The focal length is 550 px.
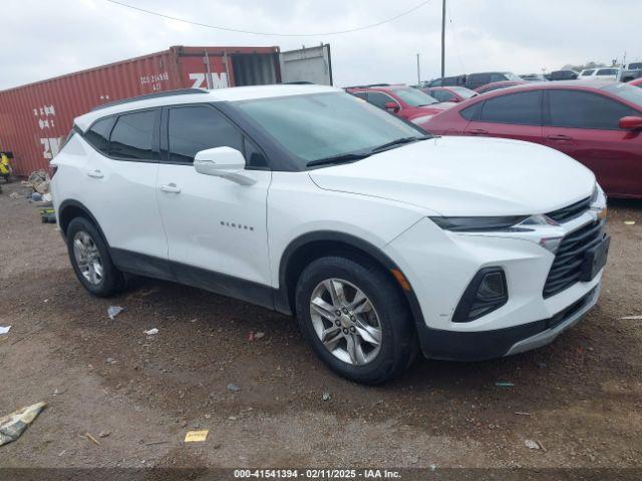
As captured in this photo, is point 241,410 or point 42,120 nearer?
point 241,410

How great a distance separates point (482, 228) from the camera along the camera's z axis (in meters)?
2.65

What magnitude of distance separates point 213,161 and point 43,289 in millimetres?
3481

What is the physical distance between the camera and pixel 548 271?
264 cm

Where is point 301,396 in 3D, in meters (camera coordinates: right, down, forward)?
(-0.12, 0.94, 3.28)

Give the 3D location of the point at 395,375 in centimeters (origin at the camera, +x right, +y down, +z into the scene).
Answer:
(42, 76, 310)

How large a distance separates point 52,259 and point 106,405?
4.15 meters

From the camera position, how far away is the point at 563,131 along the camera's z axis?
6.34m

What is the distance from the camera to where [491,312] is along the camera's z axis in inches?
105

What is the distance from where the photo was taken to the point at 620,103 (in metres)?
6.12

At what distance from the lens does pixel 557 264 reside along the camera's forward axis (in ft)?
8.87

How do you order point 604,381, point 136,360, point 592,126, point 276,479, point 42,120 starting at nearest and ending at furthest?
point 276,479
point 604,381
point 136,360
point 592,126
point 42,120

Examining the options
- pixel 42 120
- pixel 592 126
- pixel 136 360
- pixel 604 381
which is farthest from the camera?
pixel 42 120

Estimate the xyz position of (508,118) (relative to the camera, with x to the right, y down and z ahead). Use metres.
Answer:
(2.32, -1.51, 6.78)

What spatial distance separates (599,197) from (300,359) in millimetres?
2142

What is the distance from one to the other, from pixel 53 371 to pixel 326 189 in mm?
2432

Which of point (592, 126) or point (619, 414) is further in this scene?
point (592, 126)

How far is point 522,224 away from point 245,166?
1735mm

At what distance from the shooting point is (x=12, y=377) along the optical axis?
3.90m

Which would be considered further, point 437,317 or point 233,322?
point 233,322

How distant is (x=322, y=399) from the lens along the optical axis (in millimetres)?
3223

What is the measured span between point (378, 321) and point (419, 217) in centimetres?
64

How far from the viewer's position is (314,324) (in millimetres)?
3342
